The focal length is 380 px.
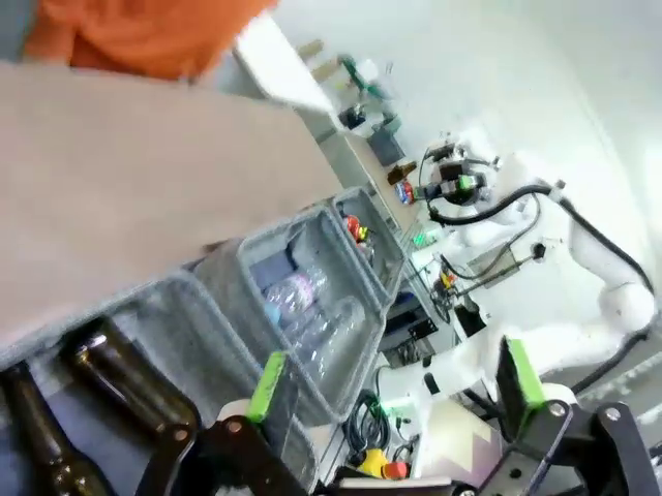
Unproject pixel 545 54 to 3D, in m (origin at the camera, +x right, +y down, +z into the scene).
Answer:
(1.874, -1.747, 2.574)

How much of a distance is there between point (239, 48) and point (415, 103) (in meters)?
2.47

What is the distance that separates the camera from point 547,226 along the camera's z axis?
9.897 feet

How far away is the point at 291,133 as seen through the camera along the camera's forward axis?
3.014ft

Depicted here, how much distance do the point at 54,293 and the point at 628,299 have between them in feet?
3.10

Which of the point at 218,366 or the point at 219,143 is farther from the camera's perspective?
the point at 219,143

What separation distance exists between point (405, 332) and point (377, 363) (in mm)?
1320

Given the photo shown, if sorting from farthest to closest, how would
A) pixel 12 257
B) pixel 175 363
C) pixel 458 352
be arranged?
pixel 458 352, pixel 175 363, pixel 12 257

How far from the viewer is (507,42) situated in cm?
263.8

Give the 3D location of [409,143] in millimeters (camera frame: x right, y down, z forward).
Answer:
(701, -999, 3238)

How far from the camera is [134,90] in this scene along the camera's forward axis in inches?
18.34

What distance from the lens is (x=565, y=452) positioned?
0.08 meters

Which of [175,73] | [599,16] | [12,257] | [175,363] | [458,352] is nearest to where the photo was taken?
[12,257]

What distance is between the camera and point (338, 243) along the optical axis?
1.989ft

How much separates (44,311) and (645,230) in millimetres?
4327

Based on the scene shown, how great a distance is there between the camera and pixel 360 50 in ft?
9.73

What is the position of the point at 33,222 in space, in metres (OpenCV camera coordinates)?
(-0.268, -0.028, 0.261)

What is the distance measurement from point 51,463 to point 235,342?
18.1 centimetres

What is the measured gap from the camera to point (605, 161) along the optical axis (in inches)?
108.09

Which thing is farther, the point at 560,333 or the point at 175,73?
the point at 560,333

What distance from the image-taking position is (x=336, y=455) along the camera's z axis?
0.68 metres

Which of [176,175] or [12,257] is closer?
[12,257]

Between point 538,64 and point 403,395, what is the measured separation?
3.13m
